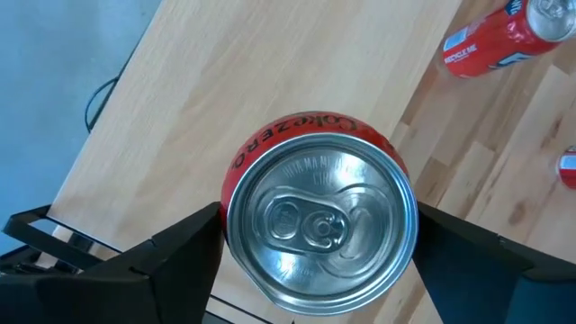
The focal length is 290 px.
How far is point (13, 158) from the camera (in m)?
1.097
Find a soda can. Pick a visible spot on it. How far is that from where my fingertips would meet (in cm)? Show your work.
Where the fingertips would meet: at (317, 215), depth ≈ 11.0 cm
Soda can: at (320, 207), depth ≈ 8.0 cm
Ahead = object depth − fingertip depth = 8.0 − 11.0 = -3.0 cm
Right of the fingertips ≈ -0.2 cm
Down from the fingertips ≈ -0.7 cm
Total distance = √(ahead² + right² + down²) = √((-3.0)² + (-0.2)² + (-0.7)²) = 3.1 cm
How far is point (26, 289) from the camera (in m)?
0.035
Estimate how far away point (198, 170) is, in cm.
21.7
